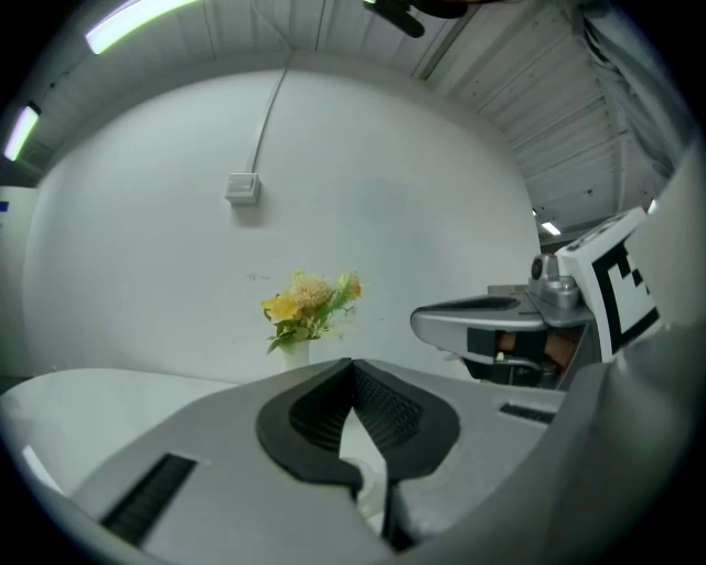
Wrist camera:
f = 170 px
Work out whether the point at x=440, y=144 or the point at x=335, y=157 is the more distant one.
the point at x=440, y=144

Tell me how far into the scene the point at x=431, y=168 sits, measured from the camera.
62.0 cm

The point at x=260, y=174 is how far from the point at x=335, y=157?
26.1 cm

Depth reading at the point at x=260, y=174?
43.9 cm

Camera distance of the point at x=395, y=278?
53.7 cm

What distance is the point at x=291, y=194 from the camera at?
46.3 cm

